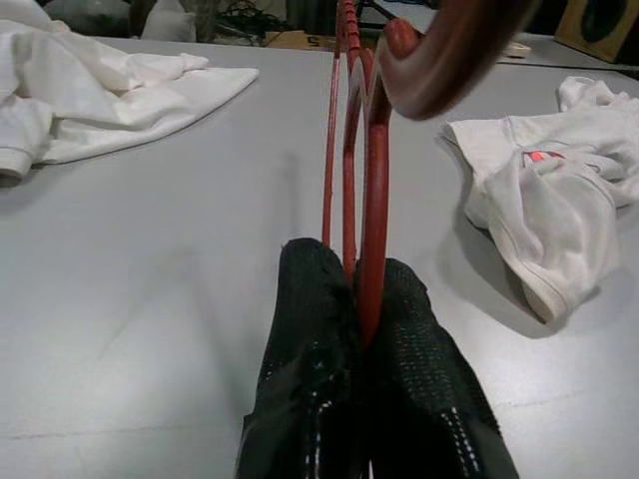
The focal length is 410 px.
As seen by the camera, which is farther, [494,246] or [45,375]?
[494,246]

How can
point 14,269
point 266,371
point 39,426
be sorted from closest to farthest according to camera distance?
point 266,371
point 39,426
point 14,269

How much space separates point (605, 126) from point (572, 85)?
24.5 cm

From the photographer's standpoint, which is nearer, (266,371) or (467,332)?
(266,371)

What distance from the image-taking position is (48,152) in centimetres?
31.6

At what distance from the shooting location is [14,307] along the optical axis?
201mm

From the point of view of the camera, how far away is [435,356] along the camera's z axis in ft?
0.198

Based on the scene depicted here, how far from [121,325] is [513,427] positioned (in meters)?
0.183

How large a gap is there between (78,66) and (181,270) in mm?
249

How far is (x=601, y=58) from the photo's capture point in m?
0.801

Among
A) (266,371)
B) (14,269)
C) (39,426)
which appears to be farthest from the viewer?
(14,269)

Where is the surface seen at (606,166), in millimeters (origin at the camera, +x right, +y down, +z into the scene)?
(232, -57, 321)

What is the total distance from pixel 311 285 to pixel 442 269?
0.191m

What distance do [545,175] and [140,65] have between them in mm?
447

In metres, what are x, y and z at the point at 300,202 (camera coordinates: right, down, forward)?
(-0.014, -0.025, 0.289)

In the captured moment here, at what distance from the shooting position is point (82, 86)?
13.56 inches

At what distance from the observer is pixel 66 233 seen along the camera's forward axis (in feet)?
0.819

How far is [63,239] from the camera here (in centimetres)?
24.5

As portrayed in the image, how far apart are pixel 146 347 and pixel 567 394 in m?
0.193

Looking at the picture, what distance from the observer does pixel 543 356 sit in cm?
19.6

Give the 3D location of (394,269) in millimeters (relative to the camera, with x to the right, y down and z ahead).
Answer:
(15, 7, 79)

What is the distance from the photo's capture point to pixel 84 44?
15.20 inches
